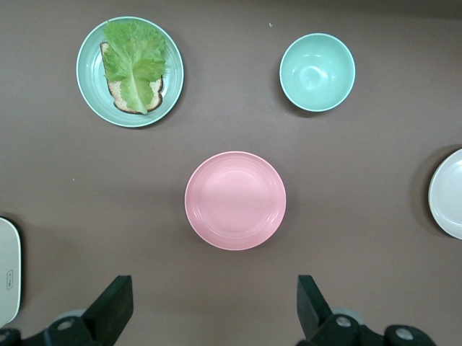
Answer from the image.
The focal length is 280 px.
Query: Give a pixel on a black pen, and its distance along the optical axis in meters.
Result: not found
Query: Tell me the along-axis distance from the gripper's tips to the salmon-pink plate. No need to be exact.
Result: ~0.40 m
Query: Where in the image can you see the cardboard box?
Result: cardboard box not visible
